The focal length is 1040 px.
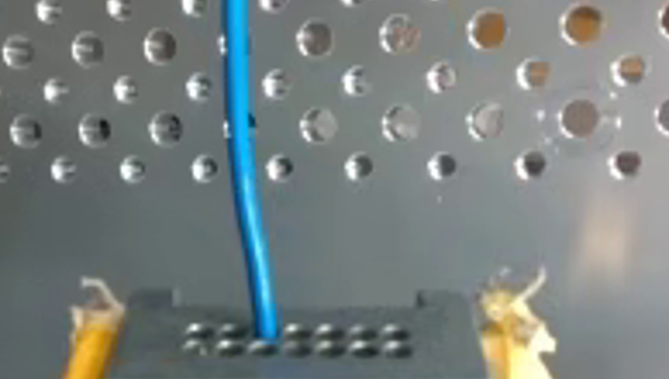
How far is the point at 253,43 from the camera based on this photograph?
26.5 centimetres

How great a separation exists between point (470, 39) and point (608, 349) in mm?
84

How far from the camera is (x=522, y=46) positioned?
10.04 inches

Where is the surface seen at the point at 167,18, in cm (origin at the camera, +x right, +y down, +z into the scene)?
(-4.2, -4.3, 26.8)

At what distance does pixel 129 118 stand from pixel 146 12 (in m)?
0.027

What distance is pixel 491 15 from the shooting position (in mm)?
256

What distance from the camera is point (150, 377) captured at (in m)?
0.107

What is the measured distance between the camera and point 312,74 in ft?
0.865

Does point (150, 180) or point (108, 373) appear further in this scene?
point (150, 180)

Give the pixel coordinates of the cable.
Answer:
(243, 70)

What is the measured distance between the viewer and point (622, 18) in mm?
249

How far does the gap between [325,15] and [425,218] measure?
2.21 inches

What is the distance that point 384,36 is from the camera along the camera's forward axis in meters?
0.261

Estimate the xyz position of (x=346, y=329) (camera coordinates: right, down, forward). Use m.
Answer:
(0.001, 0.016, 0.117)

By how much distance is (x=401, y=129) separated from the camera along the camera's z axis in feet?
0.871

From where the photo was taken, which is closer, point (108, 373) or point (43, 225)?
point (108, 373)

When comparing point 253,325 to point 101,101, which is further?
point 101,101
